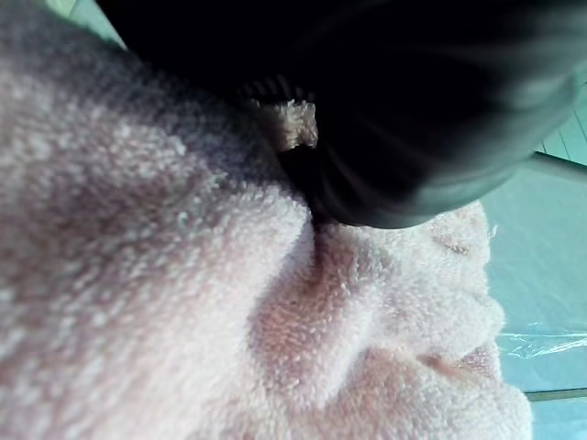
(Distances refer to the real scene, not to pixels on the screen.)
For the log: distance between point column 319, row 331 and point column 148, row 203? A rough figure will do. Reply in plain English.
The Euclidean distance from point column 319, row 331 to point column 148, row 203 measures 5 centimetres.
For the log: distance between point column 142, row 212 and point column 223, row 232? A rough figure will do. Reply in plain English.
The Euclidean distance from point column 142, row 212 to point column 223, row 232 measures 2 centimetres.
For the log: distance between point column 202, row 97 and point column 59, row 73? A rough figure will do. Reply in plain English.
The Euclidean distance from point column 202, row 97 to point column 59, row 73 measures 3 centimetres.
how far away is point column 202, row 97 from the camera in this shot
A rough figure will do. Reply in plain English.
The camera is separated from point column 202, row 97 by 8 centimetres.
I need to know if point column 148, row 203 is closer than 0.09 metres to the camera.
Yes.
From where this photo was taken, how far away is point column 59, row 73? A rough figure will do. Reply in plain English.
From where the picture was taken, point column 59, row 73 is about 6 centimetres away.
